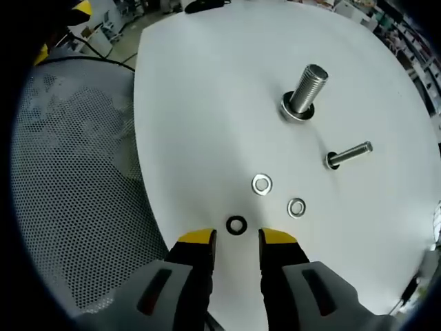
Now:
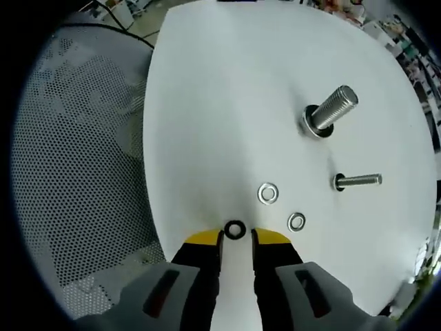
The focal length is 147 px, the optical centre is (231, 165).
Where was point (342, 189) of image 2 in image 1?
[337, 166]
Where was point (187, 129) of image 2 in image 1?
[177, 138]
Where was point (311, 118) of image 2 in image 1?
[290, 104]
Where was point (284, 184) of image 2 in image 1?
[278, 173]
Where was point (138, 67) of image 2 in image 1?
[124, 91]
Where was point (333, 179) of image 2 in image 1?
[326, 159]
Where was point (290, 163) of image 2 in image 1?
[278, 151]
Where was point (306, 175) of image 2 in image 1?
[297, 160]
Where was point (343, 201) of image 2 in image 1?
[340, 178]
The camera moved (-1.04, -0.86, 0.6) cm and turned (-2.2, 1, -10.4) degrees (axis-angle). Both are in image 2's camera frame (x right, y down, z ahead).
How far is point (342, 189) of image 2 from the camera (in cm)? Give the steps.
In image 1: (337, 166)
Lens distortion: too large to triangulate
Depth ≈ 12.0 cm
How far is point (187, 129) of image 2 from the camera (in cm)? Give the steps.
In image 1: (177, 138)
Lens distortion: too large to triangulate
Depth ≈ 13.6 cm
